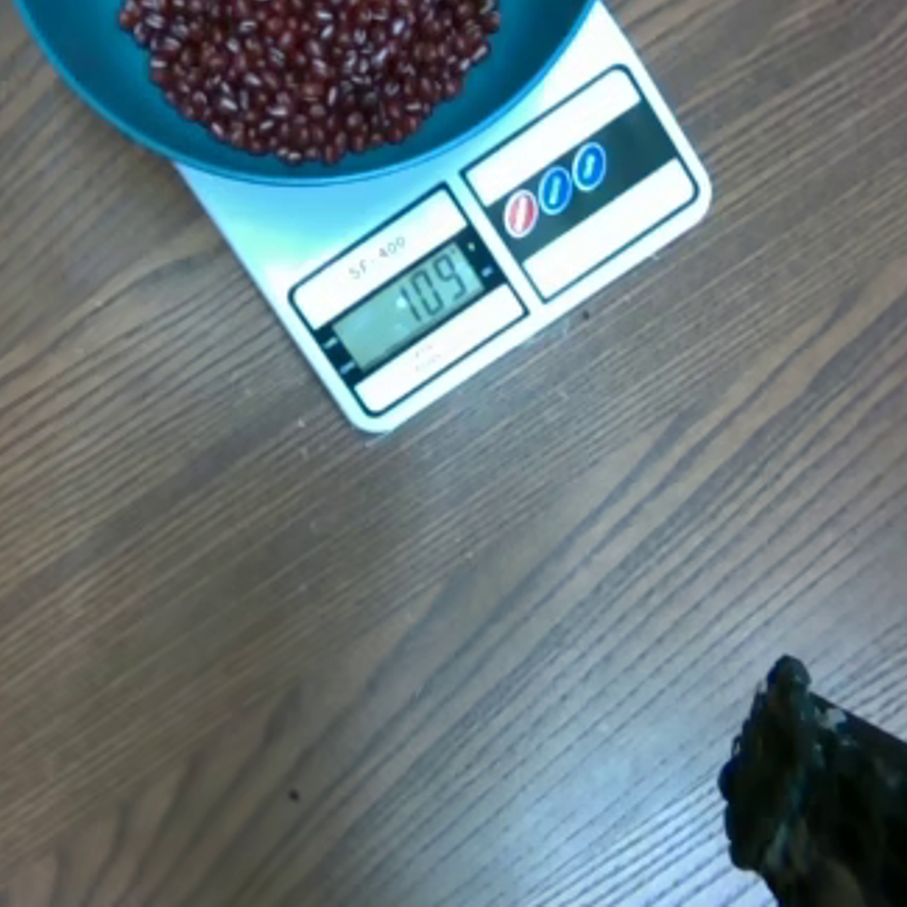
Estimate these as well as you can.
(1) Determine the axial distance between the fingertips and the display located at (436, 288). Use centimetres.
Solution: 23.6
(2) Work out how far left or right the display located at (436, 288) is from the claw. Use centimetres. Positive means left.
Solution: -4.0
